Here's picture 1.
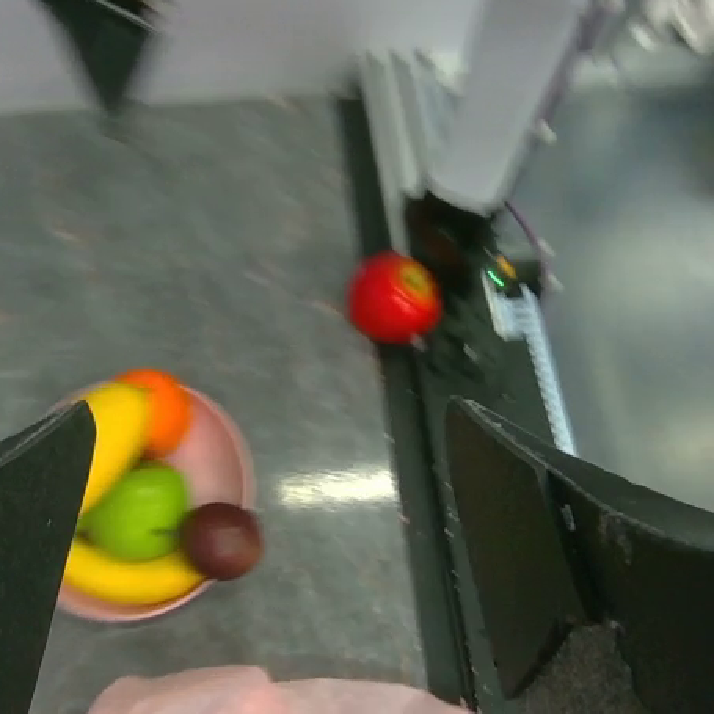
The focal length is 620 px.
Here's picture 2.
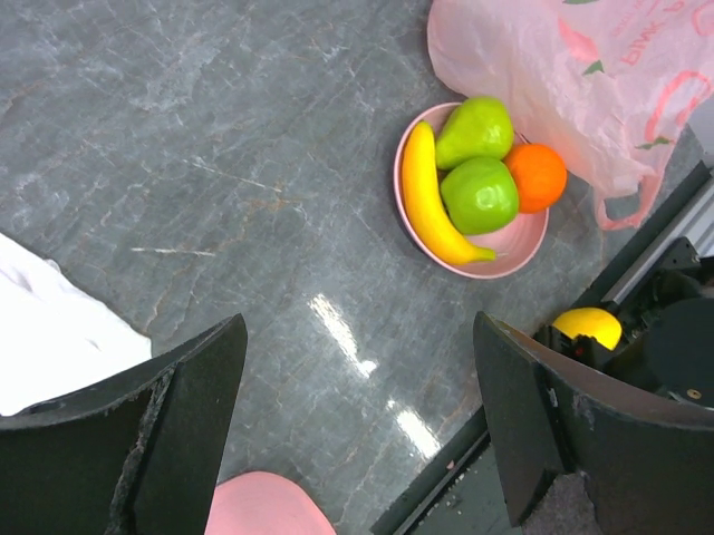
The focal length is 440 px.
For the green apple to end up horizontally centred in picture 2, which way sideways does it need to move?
Left
